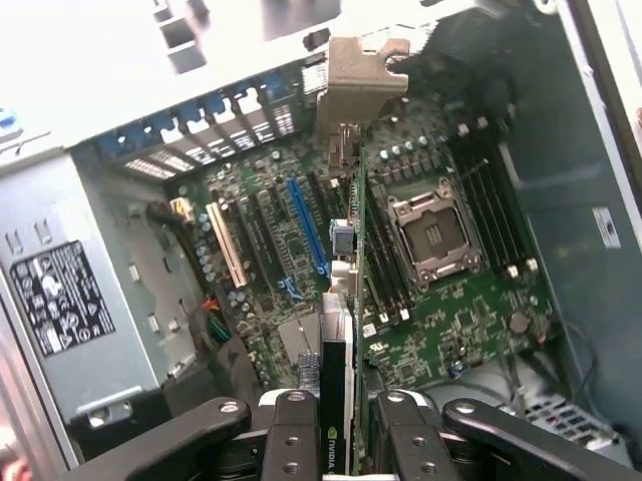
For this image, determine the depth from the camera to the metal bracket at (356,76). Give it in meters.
0.112 m

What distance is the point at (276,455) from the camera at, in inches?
3.1 in

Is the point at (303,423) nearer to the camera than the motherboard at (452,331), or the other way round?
the point at (303,423)

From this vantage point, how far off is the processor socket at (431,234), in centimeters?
39.6 cm

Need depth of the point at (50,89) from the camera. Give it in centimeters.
40.6 cm

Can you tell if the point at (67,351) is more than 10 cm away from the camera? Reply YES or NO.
YES

